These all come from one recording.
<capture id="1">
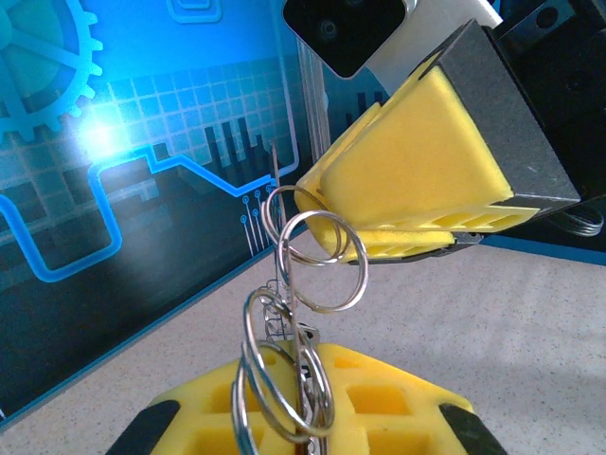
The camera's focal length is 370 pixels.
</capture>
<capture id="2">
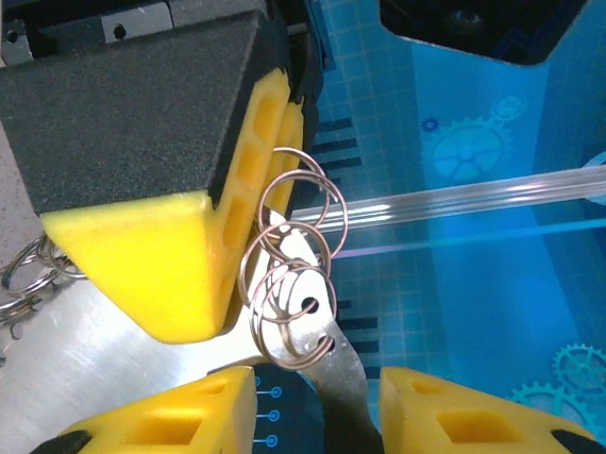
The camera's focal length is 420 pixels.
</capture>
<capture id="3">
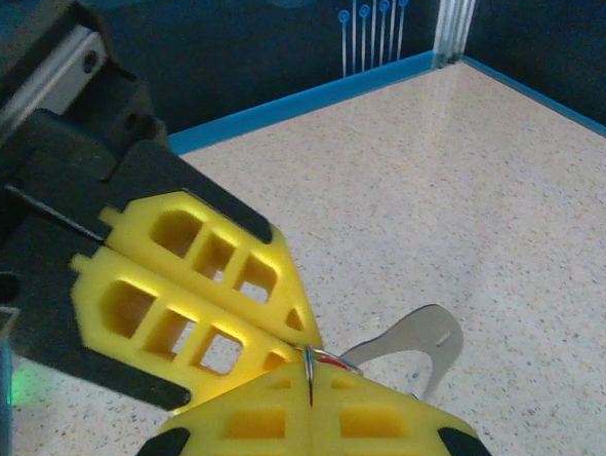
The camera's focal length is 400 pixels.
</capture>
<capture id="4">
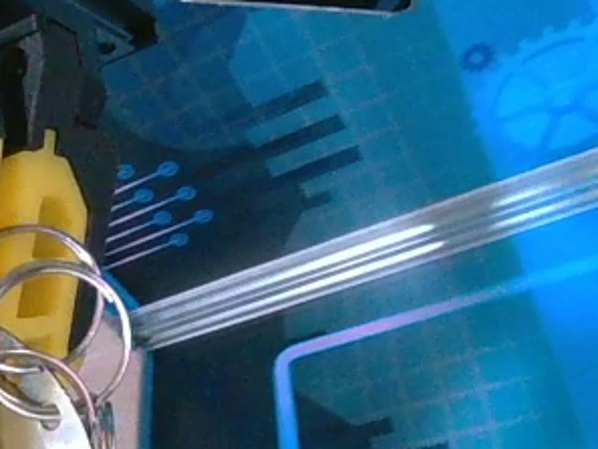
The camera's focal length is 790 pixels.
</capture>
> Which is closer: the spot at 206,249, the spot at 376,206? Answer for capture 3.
The spot at 206,249.
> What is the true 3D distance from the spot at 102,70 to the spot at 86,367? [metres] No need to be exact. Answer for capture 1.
0.47 m.
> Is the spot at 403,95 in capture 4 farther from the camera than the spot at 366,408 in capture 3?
Yep.
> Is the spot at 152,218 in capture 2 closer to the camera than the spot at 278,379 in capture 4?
Yep.
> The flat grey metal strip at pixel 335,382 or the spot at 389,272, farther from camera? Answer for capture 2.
The spot at 389,272.
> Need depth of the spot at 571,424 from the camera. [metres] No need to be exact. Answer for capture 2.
0.06 m.
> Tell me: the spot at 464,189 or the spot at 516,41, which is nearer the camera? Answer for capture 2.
The spot at 516,41.
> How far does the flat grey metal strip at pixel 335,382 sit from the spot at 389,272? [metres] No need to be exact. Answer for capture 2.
0.68 m.
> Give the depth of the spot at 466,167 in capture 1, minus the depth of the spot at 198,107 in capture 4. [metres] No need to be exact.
-0.64 m.
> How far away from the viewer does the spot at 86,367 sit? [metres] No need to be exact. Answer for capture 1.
0.59 m.
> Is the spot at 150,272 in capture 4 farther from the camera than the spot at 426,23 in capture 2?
Yep.
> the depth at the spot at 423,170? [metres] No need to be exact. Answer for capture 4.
0.80 m.
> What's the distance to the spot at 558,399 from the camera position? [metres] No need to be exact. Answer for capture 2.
0.56 m.
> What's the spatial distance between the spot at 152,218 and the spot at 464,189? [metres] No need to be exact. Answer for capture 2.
0.79 m.
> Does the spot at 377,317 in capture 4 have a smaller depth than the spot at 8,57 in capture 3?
Nope.
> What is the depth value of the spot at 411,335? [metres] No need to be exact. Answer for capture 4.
0.80 m.
